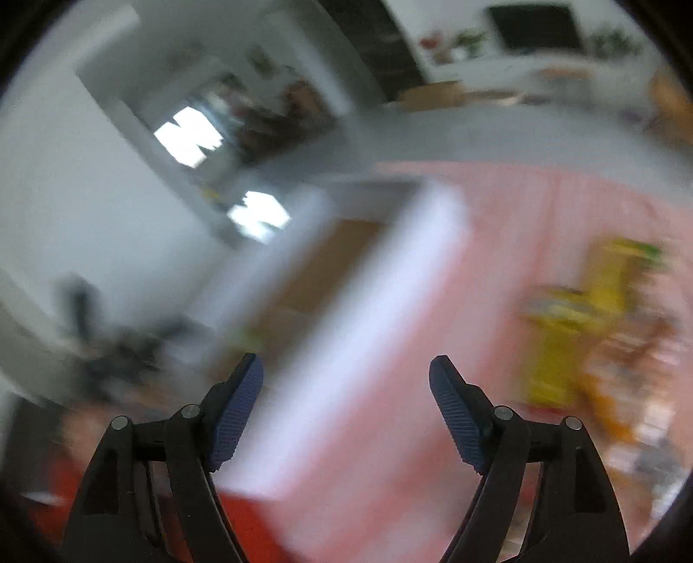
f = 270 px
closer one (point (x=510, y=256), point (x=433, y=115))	point (x=510, y=256)
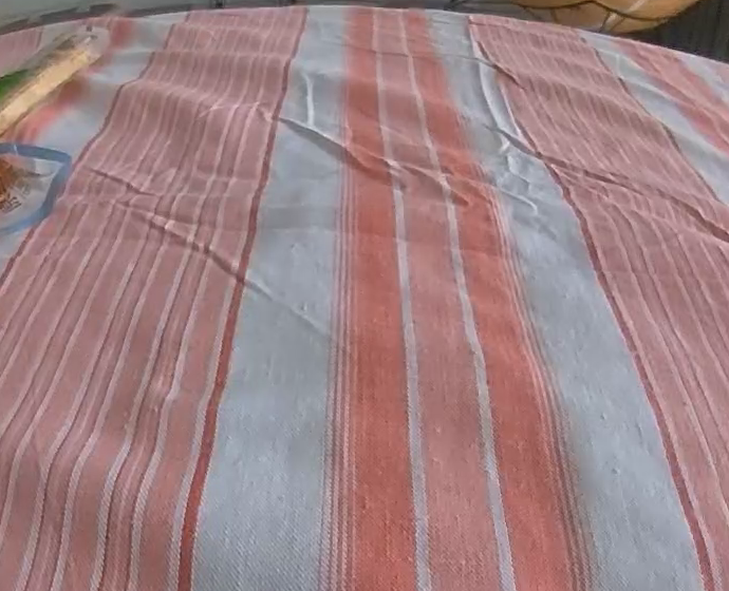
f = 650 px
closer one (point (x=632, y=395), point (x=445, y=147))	point (x=632, y=395)
